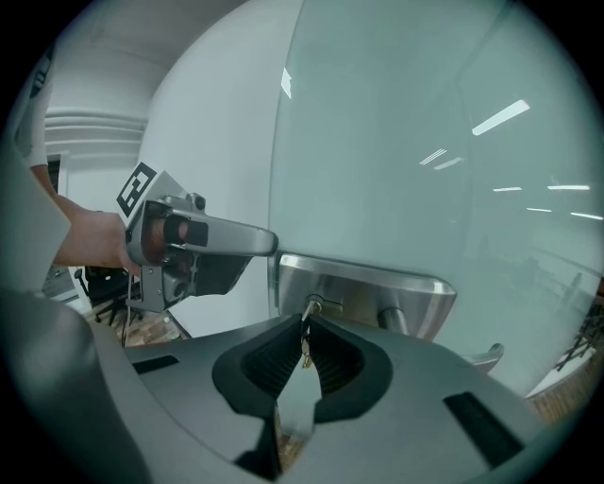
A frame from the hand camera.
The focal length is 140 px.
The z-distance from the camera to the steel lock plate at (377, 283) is 10.7 centimeters.
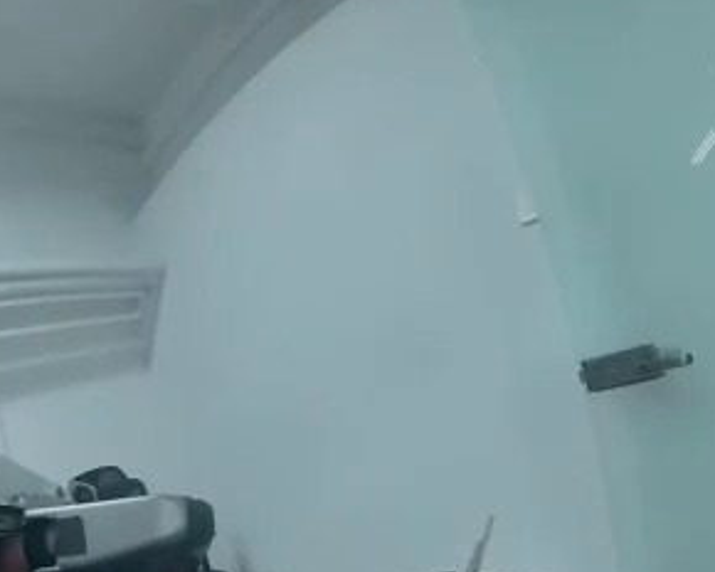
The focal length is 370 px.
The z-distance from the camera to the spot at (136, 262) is 229.2 centimeters.
